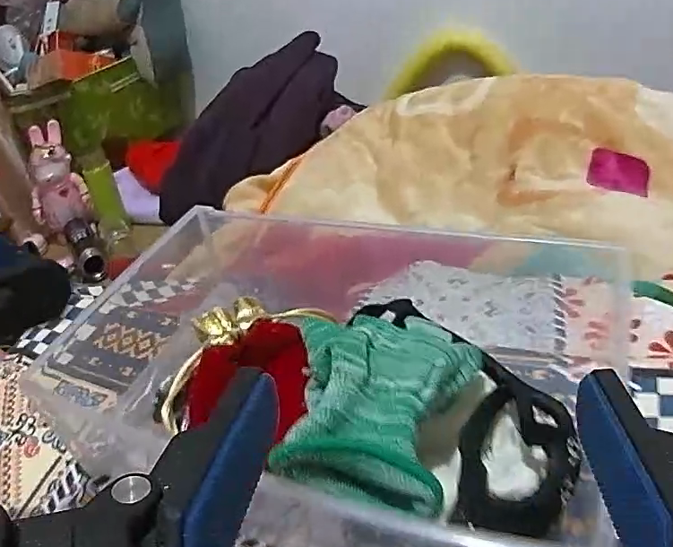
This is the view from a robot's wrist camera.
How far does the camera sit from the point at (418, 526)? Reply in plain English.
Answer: The z-distance from the camera to the point at (418, 526) is 15.1 centimeters.
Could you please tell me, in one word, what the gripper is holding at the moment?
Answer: Nothing
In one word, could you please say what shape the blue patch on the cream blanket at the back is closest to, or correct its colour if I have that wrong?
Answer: Pink
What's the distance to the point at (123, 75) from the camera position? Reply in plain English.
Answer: Along the camera's viewing axis, the point at (123, 75) is 158.4 centimeters out.
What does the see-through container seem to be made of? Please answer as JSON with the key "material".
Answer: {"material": "plastic"}
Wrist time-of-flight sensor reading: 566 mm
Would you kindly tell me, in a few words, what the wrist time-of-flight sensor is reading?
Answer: It reads 566 mm.
